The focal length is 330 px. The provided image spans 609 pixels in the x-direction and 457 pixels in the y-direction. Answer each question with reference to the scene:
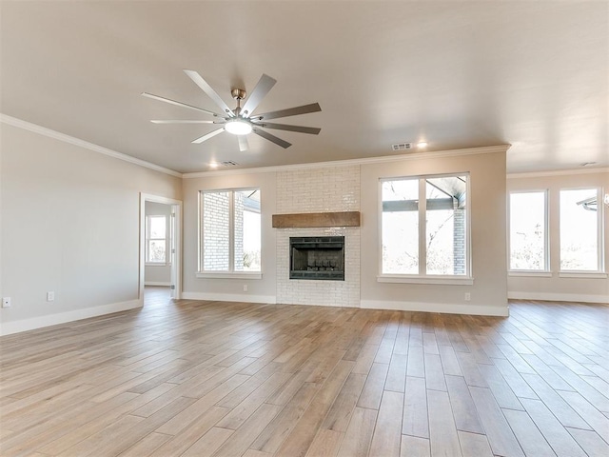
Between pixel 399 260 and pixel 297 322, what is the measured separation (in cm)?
224

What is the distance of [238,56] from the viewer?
2719 millimetres

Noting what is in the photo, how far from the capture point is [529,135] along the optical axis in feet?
15.4

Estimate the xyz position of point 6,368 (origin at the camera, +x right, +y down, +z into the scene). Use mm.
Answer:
(-2675, 1258, 2924)

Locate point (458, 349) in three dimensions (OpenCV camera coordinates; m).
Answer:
(1.64, 1.30, 3.49)

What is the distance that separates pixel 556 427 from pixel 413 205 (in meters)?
4.21

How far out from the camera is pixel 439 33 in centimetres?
243

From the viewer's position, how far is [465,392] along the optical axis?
2.47 metres

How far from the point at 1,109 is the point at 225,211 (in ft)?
12.6

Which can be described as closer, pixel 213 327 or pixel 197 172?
pixel 213 327

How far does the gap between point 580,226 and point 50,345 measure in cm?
922

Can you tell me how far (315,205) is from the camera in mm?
6301

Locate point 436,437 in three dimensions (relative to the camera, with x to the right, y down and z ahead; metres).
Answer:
(0.76, 1.21, 1.88)

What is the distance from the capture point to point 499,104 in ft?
12.0

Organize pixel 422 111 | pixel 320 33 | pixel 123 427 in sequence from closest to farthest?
pixel 123 427 → pixel 320 33 → pixel 422 111

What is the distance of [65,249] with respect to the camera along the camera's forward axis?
4742 mm

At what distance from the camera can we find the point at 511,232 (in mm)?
7102

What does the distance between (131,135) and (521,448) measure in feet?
17.5

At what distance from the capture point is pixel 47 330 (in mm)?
4230

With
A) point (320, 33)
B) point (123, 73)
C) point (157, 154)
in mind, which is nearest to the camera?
point (320, 33)

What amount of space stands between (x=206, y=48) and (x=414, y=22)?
1593 mm

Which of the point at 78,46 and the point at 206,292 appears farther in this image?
the point at 206,292

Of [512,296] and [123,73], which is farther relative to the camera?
[512,296]
